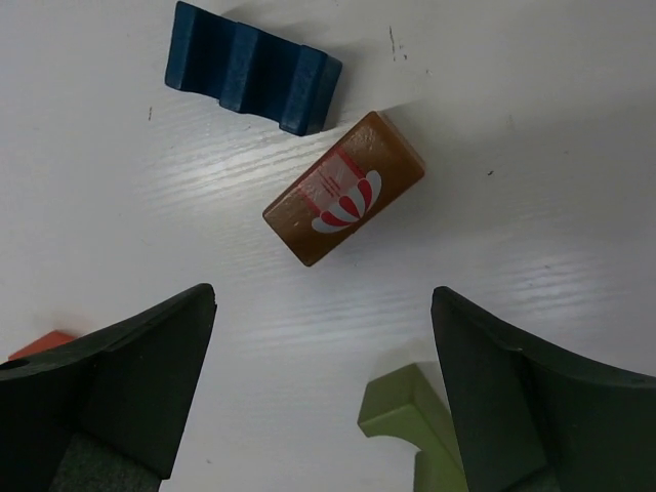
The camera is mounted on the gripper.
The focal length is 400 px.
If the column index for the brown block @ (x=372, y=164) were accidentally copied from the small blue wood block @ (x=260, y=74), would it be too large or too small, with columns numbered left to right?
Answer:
too small
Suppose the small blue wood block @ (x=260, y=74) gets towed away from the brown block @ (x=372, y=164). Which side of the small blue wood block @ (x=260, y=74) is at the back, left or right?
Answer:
right
